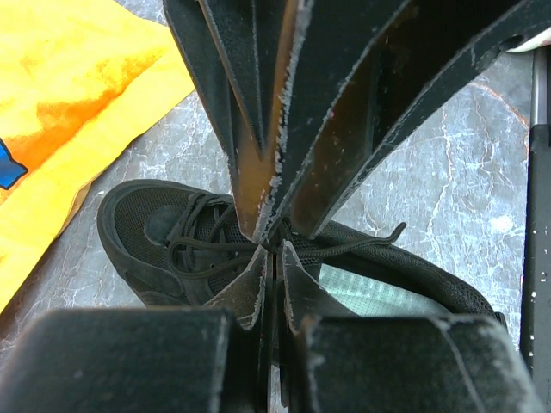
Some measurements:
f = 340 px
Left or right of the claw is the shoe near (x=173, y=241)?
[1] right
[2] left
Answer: 2
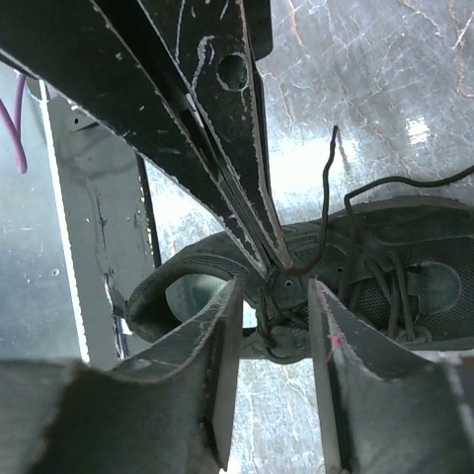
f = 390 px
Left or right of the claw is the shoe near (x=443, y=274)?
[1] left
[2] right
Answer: 2
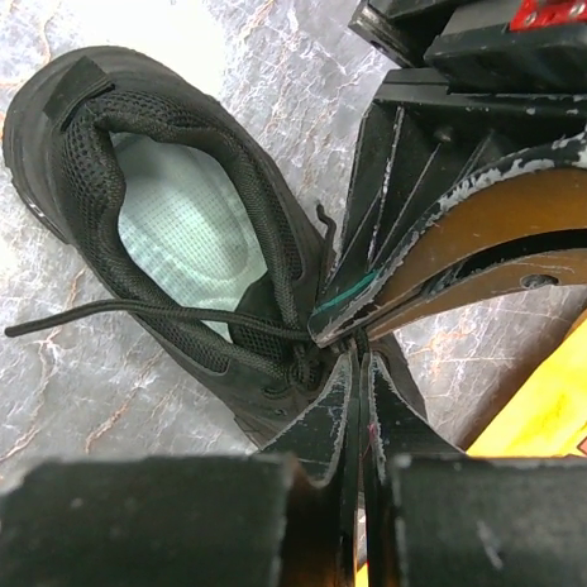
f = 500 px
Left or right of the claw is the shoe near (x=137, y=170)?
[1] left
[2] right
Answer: 1
